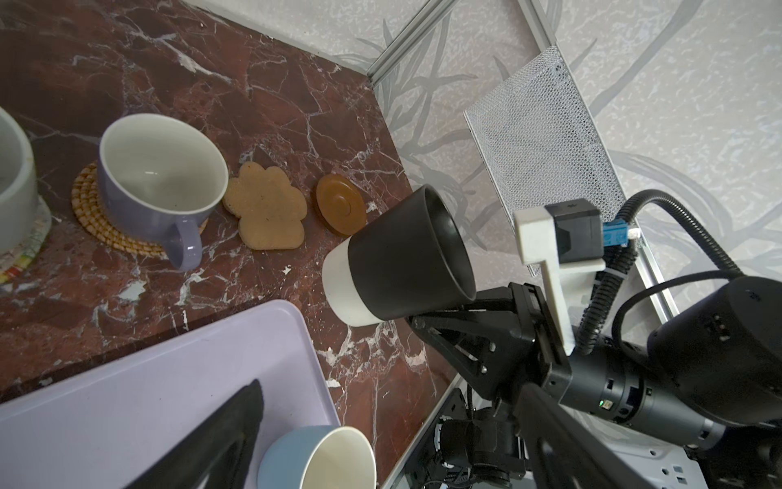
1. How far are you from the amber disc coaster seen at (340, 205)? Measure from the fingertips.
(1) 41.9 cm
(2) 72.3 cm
1
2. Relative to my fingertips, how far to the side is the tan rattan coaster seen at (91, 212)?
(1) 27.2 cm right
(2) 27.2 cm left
2
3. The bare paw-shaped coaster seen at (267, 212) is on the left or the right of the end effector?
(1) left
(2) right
1
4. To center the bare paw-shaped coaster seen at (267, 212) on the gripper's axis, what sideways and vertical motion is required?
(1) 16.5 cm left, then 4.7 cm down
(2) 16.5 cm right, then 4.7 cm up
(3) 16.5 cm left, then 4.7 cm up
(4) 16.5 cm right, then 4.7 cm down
1
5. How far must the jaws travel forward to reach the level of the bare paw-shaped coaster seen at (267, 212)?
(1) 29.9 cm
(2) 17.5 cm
1
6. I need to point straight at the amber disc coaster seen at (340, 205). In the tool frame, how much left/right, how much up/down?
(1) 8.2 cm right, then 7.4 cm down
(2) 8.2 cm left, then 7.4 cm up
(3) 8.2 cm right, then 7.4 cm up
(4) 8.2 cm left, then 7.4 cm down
4
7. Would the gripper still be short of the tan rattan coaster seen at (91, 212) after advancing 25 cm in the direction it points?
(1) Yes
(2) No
2
